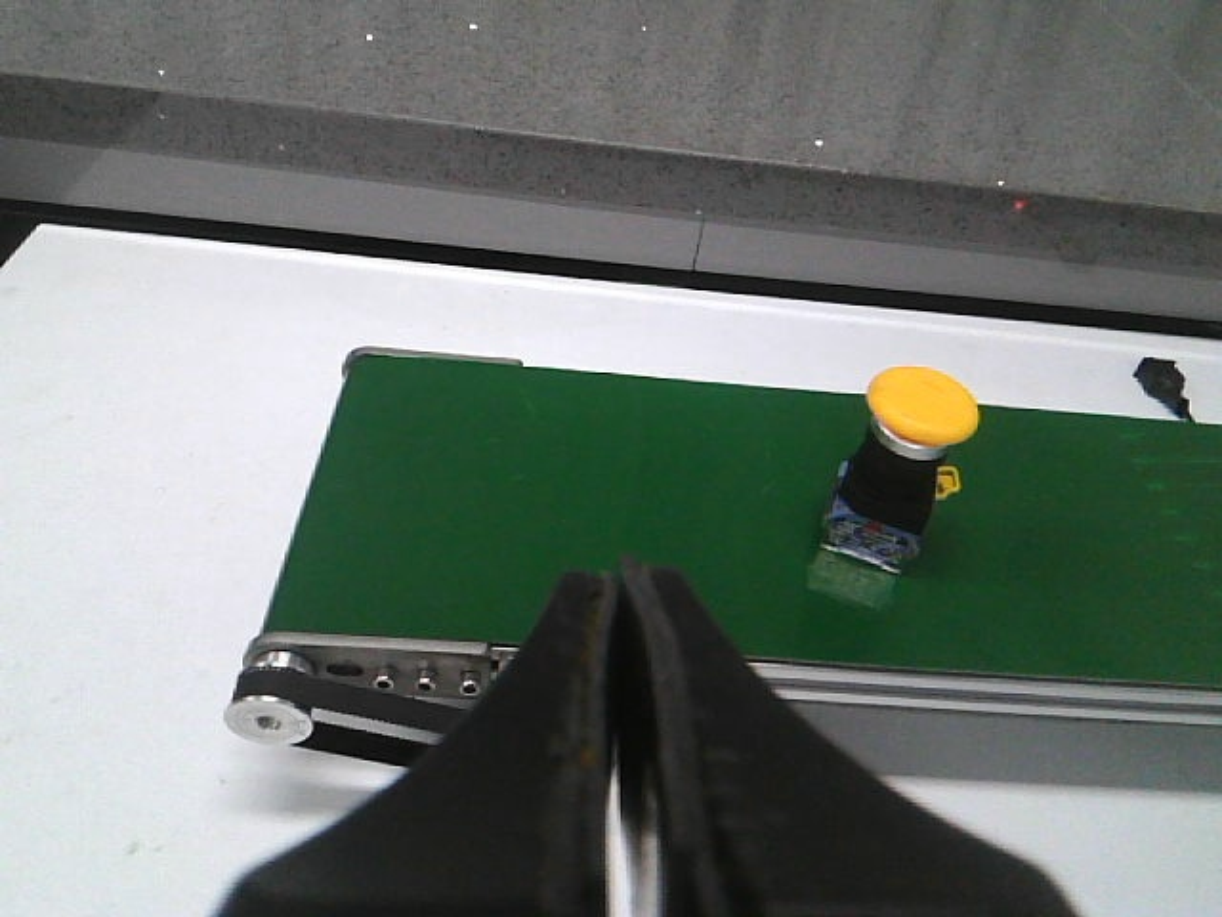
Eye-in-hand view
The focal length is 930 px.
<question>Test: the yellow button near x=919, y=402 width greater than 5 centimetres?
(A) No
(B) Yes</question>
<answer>A</answer>
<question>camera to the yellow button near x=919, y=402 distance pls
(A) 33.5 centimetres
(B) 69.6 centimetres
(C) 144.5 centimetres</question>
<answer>A</answer>
